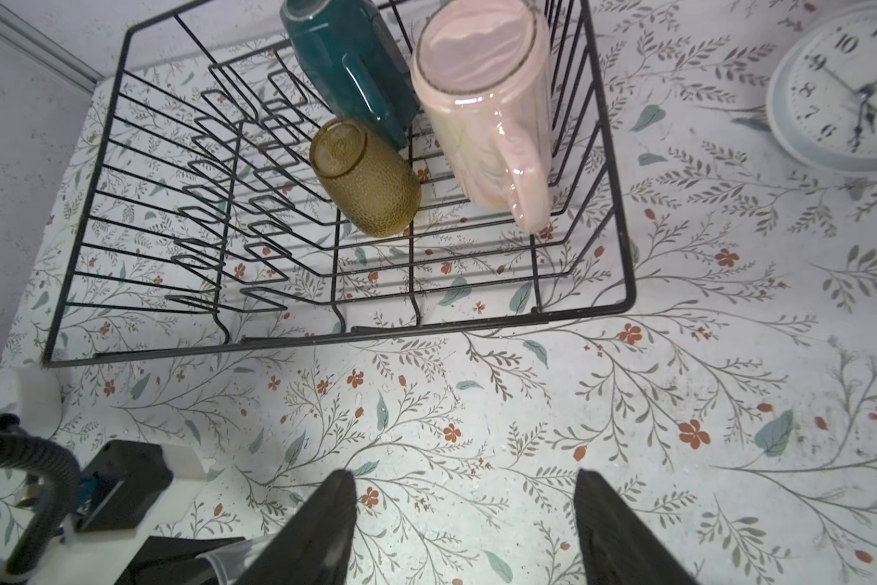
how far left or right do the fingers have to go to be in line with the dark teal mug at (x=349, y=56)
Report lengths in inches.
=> Just about 3.6 inches to the left.
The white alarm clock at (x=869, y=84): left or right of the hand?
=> right
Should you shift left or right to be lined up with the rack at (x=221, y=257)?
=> Easy: left.
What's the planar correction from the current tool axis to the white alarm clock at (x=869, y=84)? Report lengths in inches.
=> You'd move 9.7 inches to the right and 3.9 inches up.
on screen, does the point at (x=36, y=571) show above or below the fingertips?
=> The point at (x=36, y=571) appears below the fingertips in the photo.
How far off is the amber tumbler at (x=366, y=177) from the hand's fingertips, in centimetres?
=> That's about 23.2 centimetres.
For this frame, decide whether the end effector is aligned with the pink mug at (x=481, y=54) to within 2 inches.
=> no
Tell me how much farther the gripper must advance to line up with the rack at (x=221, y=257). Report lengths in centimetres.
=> 30.9 centimetres along the approach axis.
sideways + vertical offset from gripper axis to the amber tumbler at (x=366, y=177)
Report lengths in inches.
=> To center the amber tumbler at (x=366, y=177) on the tool axis, the gripper moves 3.1 inches to the left and 1.7 inches up.
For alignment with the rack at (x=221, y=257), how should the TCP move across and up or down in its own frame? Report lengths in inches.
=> To center the rack at (x=221, y=257) on the tool axis, the gripper moves 11.1 inches to the left and 2.2 inches down.
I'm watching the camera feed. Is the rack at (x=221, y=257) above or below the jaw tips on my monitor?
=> The rack at (x=221, y=257) appears above the jaw tips in the 2D image.
